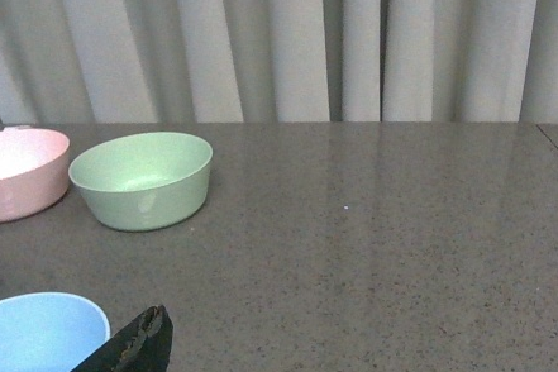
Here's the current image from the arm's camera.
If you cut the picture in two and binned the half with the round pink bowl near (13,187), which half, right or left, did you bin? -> left
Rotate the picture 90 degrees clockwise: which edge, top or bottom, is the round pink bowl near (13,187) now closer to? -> top
